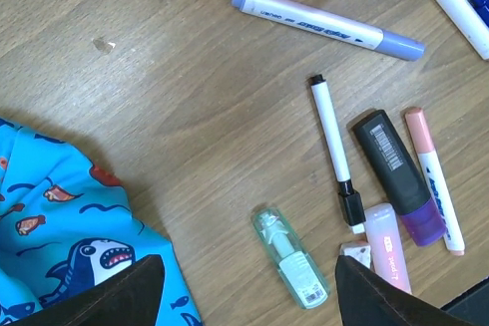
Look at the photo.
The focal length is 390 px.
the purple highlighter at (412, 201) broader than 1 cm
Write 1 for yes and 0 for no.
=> 1
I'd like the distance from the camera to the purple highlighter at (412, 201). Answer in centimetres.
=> 27.3
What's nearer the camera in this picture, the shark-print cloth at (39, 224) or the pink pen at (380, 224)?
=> shark-print cloth
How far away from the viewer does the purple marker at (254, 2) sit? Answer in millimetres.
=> 217
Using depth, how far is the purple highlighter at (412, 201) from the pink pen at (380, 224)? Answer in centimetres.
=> 2.7
